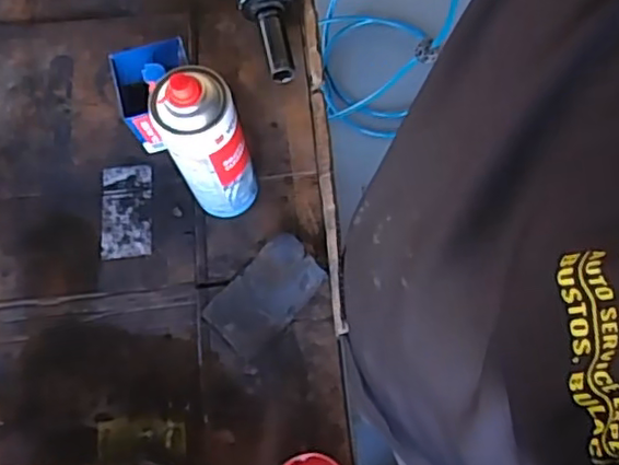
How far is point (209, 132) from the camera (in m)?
0.56
